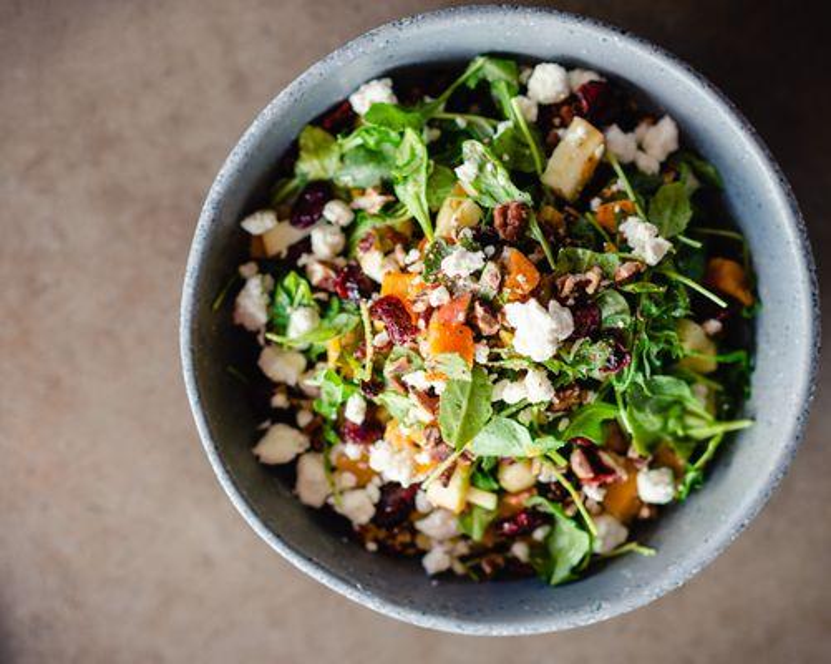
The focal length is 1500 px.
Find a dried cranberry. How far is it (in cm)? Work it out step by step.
Position in the image: (519, 523)
Edge pixels: (496, 530), (544, 517)
Size in the image = √((544 - 496)² + (530 - 517)²) = 50 px
Actual size ≈ 1.6 cm
Distance from the camera = focal length × actual size / size in the image = 1500 × 1.6 / 50 = 48.0 cm
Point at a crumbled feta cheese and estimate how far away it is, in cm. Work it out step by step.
Position in the image: (538, 327)
Edge pixels: (508, 319), (569, 336)
Size in the image = √((569 - 508)² + (336 - 319)²) = 63 px
Actual size ≈ 1.8 cm
Distance from the camera = focal length × actual size / size in the image = 1500 × 1.8 / 63 = 42.9 cm
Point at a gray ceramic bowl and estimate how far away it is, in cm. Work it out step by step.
Position in the image: (679, 525)
Edge pixels: (186, 371), (813, 291)
Size in the image = √((813 - 186)² + (371 - 291)²) = 632 px
Actual size ≈ 19.4 cm
Distance from the camera = focal length × actual size / size in the image = 1500 × 19.4 / 632 = 46.0 cm
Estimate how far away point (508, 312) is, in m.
0.424
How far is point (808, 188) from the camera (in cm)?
53.0
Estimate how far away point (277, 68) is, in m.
0.529
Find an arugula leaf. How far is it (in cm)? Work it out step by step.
Position in the image: (413, 180)
Edge pixels: (405, 130), (428, 239)
Size in the image = √((428 - 405)² + (239 - 130)²) = 111 px
Actual size ≈ 3.4 cm
Distance from the camera = focal length × actual size / size in the image = 1500 × 3.4 / 111 = 45.9 cm
